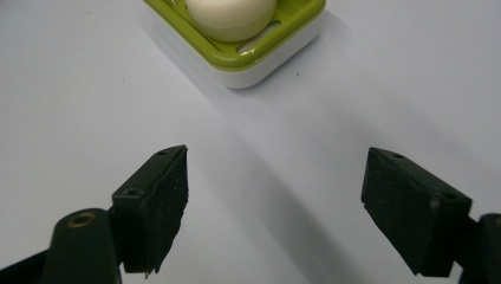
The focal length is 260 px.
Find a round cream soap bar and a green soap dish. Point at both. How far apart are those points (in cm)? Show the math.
Round cream soap bar: pixel (231, 20), depth: about 16.8 cm
Green soap dish: pixel (239, 62), depth: about 15.4 cm
Gap across the image: about 3.2 cm
Depth gap = 16.8 - 15.4 = 1.4 cm
Total distance = sqrt(gap across the image^2 + depth gap^2) = sqrt(3.2^2 + 1.4^2) = 3.5 cm
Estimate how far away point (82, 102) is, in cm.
20.5
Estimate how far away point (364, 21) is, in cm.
19.2
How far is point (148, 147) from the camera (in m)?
0.18
